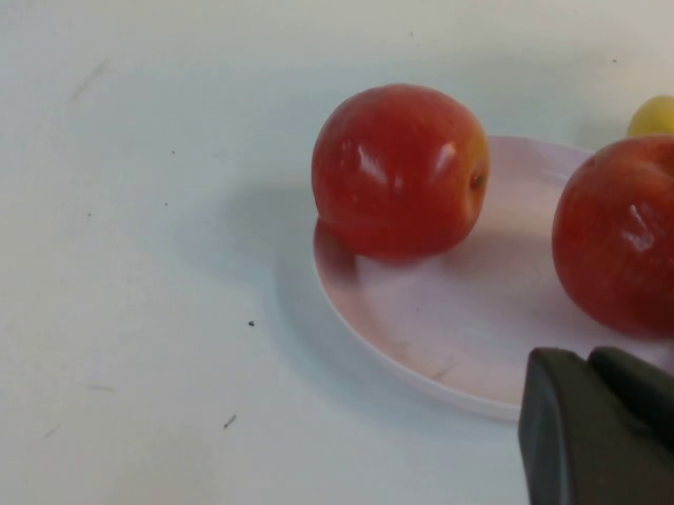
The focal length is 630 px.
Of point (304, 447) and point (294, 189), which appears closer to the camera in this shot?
point (304, 447)

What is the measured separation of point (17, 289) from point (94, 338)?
0.174ft

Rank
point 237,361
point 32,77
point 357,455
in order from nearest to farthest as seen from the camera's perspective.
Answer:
point 357,455 → point 237,361 → point 32,77

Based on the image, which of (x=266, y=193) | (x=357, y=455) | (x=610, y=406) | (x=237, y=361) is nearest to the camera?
(x=610, y=406)

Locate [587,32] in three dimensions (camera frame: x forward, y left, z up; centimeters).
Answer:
(50.1, -19.8, 17.9)

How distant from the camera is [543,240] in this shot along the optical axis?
31.4 cm

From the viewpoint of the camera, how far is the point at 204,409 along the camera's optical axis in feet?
0.808

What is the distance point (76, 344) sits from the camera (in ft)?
0.891

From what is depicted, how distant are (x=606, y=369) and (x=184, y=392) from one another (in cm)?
18.5

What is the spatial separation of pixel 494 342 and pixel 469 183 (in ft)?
0.222

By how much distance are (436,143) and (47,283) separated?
18.9 cm

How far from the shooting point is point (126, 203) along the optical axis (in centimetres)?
34.5

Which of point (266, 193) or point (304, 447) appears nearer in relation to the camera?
point (304, 447)

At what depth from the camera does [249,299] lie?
290 millimetres

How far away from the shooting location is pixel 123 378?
10.17 inches

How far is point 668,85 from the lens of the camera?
0.435 meters

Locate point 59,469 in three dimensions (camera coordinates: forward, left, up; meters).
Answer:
(0.229, 0.097, -0.075)

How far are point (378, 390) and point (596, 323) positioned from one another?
0.100 meters

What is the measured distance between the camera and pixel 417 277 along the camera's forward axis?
0.296m

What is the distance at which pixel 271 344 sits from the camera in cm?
27.0

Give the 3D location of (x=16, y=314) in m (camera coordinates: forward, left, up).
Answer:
(0.285, 0.141, -0.024)

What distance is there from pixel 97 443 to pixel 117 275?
92 millimetres

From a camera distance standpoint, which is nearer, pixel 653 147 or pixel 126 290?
pixel 653 147
